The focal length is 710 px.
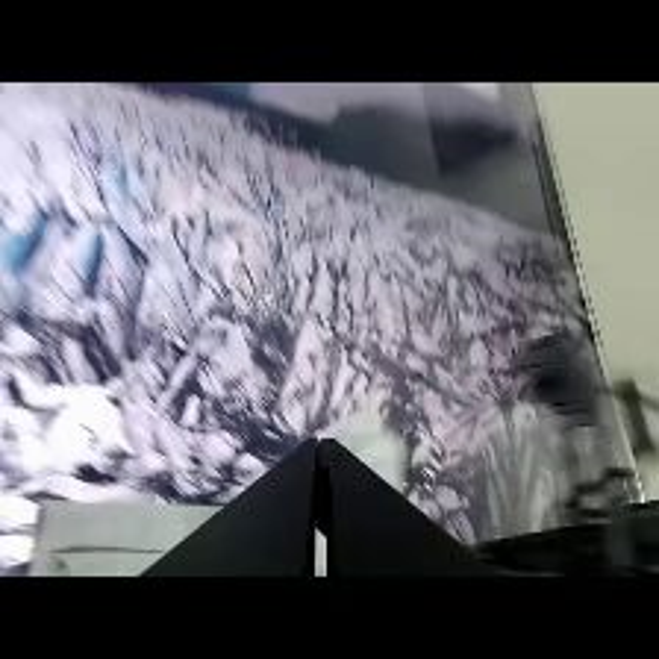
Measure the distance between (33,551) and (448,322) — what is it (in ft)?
1.74

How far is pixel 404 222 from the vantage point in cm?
79.7

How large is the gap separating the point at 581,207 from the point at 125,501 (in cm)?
90.7

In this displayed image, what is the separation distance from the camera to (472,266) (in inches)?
34.85

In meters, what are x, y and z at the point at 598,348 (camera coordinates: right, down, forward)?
(0.455, 0.011, 1.108)

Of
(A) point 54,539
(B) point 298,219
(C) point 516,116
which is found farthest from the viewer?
(C) point 516,116

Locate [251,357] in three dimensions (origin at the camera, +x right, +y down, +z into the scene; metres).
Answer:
(-0.048, 0.013, 0.592)

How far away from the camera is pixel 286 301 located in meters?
0.64

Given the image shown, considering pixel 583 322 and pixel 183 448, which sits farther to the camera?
pixel 583 322

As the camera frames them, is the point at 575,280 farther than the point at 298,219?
Yes

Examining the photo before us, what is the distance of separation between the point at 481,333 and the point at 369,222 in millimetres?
222

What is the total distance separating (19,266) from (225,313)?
0.17 meters

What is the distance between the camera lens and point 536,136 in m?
1.12

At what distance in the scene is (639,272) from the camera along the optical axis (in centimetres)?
107.2

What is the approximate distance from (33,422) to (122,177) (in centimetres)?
19.7

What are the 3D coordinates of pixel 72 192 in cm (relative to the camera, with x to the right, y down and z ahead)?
(-16.8, -10.6, 50.0)

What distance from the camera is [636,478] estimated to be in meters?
1.08

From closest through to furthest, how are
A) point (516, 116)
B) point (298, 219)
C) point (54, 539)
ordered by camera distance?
point (54, 539) → point (298, 219) → point (516, 116)

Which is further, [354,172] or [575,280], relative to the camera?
[575,280]

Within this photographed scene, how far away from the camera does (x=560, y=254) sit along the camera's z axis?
42.79 inches

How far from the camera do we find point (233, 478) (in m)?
0.55

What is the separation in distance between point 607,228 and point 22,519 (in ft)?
3.17

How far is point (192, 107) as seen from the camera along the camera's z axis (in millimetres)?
600
